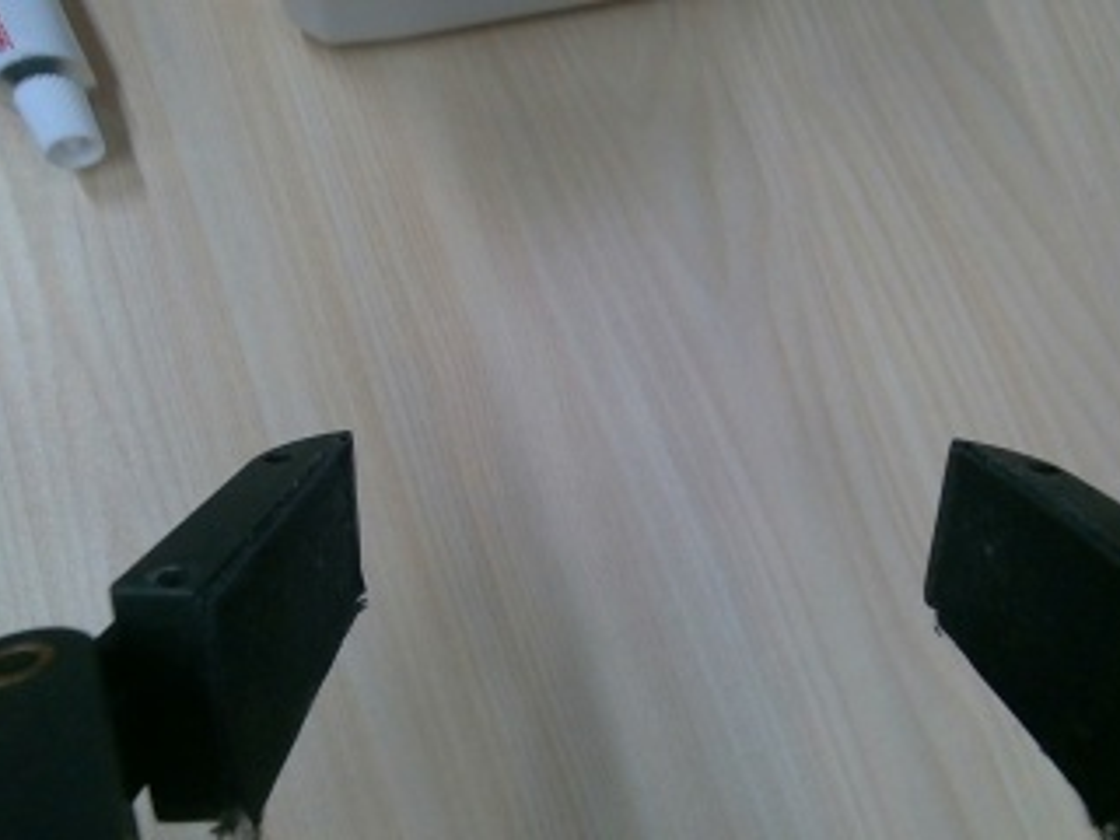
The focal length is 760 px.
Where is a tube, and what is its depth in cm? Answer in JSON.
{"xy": [33, 61], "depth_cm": 17.3}
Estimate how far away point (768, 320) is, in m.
0.230
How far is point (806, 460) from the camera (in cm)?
22.6
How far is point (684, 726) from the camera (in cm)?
20.6
